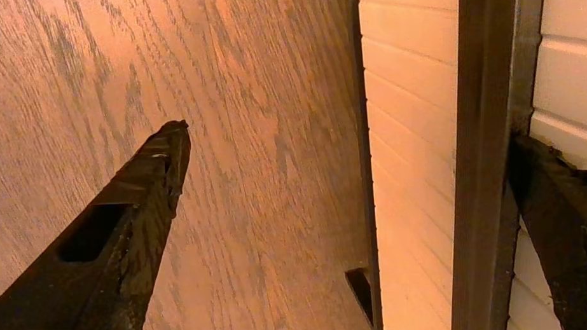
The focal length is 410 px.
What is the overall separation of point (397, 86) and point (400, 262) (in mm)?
126

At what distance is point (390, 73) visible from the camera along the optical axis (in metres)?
0.222

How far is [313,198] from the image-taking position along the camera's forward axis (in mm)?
431

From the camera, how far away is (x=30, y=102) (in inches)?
13.33

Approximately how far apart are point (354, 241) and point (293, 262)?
73 millimetres

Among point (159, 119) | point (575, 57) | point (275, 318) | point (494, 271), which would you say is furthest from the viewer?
point (275, 318)

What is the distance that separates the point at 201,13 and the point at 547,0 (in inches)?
11.44

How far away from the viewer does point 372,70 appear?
24.8 centimetres

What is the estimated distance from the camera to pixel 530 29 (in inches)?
4.04

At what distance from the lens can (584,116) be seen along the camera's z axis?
9.6 cm

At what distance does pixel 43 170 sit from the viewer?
36.2 centimetres

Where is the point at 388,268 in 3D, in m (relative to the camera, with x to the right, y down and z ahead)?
(0.072, 0.078, 0.307)

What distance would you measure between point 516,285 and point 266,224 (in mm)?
309

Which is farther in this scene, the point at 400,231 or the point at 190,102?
the point at 190,102

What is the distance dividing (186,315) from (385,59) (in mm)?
362

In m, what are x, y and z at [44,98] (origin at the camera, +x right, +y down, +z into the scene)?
(-0.202, -0.054, 0.340)

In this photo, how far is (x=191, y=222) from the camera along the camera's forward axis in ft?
1.349

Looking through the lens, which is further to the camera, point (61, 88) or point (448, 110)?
point (61, 88)

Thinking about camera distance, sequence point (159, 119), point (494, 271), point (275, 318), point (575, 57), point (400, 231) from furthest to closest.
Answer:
point (275, 318) > point (159, 119) > point (400, 231) > point (494, 271) > point (575, 57)

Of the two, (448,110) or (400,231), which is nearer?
(448,110)

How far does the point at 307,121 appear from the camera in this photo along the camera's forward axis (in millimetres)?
396

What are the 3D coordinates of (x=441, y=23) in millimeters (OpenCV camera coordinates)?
(58, -56, 159)

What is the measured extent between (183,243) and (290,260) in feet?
0.386
